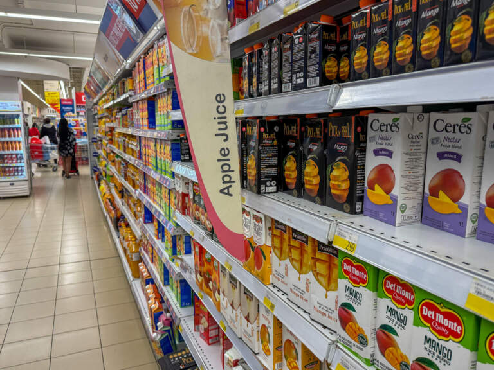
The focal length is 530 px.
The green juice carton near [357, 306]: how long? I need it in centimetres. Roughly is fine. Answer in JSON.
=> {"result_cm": 19}
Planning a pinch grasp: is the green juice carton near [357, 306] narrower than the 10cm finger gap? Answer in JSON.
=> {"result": true}
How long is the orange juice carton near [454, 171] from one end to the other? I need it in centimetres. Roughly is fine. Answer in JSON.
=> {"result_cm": 20}
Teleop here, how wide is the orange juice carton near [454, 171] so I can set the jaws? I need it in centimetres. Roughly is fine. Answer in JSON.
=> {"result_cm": 9}
